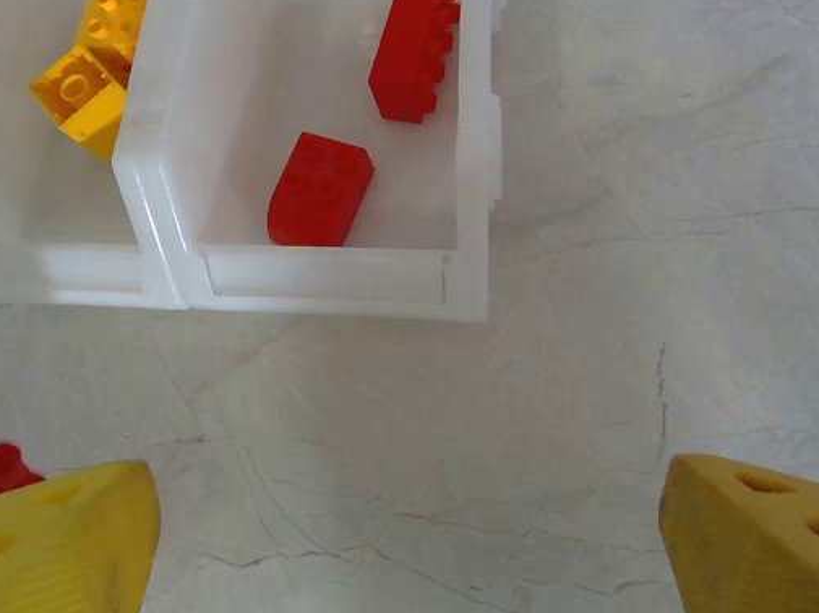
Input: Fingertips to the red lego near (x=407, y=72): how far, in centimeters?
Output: 20.5 cm
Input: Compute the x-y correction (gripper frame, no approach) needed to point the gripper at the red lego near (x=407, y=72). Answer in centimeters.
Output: right 0.2 cm, then up 2.3 cm
